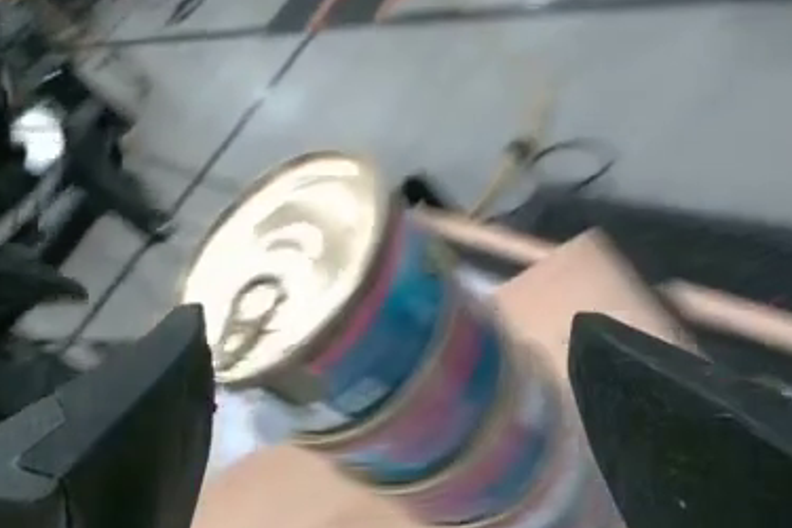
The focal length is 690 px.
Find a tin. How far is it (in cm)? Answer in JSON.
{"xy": [398, 446], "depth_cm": 21.0}
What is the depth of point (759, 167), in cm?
150.2
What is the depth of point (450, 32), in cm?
260.9
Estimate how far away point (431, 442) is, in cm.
21.2
